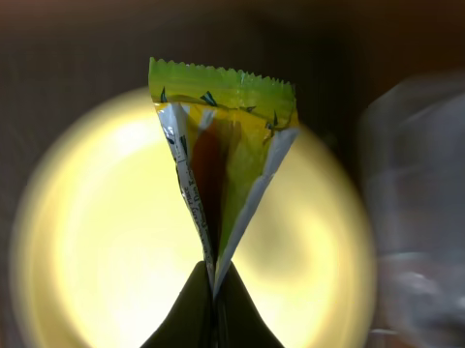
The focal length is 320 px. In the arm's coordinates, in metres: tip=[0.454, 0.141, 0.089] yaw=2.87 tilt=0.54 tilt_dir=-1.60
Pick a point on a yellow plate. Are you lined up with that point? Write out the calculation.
Yellow plate: at (107, 255)
Where the gripper would land: (234, 245)
Error right in the image ≈ -0.082 m
Error up in the image ≈ -0.009 m
Image right, in the arm's axes = (cos(yaw), sin(yaw)) = (cos(2.87), sin(2.87)) = (-0.963, 0.268)
Image up, in the arm's axes = (-sin(yaw), cos(yaw)) = (-0.268, -0.963)
Move = error right · image right + error up · image up = -0.082 · (-0.963, 0.268) + (-0.009) · (-0.268, -0.963) = (0.081, -0.013) m
Goal = tip + move = (0.454, 0.141) + (0.081, -0.013) = (0.535, 0.128) m
Distance to move = √(0.081² + (-0.013)²) = 0.082 m
Lined up (within 0.02 m)? 0.082 ≥ 0.02, so no
